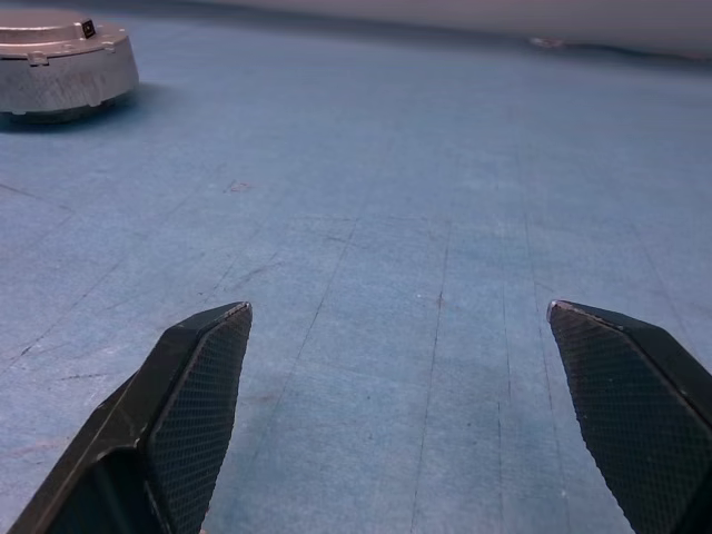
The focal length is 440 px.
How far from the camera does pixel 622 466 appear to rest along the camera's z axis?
7.5 cm

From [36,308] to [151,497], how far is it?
0.374ft

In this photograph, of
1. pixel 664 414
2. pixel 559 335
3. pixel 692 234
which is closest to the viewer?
pixel 664 414

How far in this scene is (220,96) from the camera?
309mm

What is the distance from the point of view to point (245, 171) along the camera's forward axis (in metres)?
0.222

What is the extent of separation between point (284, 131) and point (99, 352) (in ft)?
0.572

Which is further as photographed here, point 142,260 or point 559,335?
point 142,260

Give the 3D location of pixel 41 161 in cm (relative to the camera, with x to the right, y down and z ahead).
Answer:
(-15.8, -5.5, 22.3)

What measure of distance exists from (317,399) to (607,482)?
70mm

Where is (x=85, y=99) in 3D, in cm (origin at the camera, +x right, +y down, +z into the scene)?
(-15.0, -9.5, 24.5)

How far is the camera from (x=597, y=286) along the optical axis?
0.164 m

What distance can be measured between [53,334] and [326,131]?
0.600ft

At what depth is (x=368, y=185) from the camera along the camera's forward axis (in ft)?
0.702

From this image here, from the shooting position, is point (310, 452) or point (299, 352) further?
point (299, 352)

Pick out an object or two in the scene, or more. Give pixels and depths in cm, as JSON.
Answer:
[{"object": "housing", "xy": [60, 68], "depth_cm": 22.9}]

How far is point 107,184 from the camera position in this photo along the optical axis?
207mm

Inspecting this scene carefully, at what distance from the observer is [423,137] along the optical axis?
0.861 feet

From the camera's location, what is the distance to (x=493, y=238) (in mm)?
182
